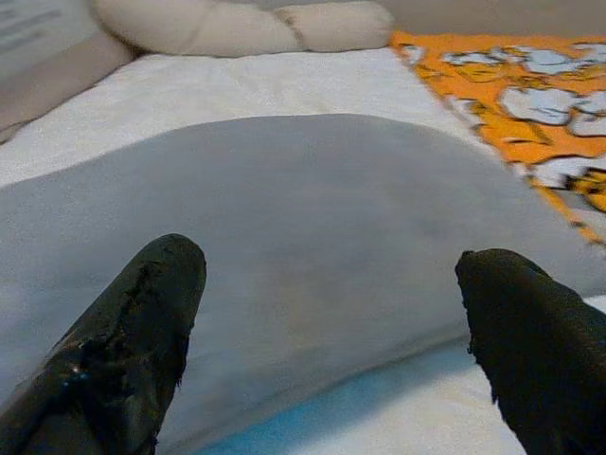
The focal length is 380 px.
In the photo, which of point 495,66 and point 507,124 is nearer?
point 507,124

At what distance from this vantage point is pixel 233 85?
2.465ft

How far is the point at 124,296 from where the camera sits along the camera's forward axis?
0.070 m

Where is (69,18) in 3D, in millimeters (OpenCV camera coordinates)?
(-471, -416, 772)

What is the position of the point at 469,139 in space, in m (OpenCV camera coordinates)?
(0.238, -0.120, 0.545)

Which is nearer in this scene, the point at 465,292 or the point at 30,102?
the point at 465,292

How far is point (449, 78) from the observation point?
74.2 cm

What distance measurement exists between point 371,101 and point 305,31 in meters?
0.382

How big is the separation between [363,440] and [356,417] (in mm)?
13

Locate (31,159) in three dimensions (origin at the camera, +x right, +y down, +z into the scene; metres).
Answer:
(-0.374, -0.089, 0.527)

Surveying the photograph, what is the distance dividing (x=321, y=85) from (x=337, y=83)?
0.110 feet

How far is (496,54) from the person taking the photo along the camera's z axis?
85.2 centimetres

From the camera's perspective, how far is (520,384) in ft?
0.245

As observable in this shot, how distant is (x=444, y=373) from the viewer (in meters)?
0.258

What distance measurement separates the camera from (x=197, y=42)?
3.009ft

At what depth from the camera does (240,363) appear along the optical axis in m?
0.151

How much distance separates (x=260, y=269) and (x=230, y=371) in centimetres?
4.3

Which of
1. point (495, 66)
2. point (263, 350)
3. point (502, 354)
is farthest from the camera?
point (495, 66)

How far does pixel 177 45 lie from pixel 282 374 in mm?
956

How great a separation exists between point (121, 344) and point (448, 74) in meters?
0.827

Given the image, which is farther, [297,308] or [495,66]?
[495,66]

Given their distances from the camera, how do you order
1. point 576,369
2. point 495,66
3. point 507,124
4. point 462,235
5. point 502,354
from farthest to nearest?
point 495,66 → point 507,124 → point 462,235 → point 502,354 → point 576,369

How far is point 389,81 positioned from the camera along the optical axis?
754mm
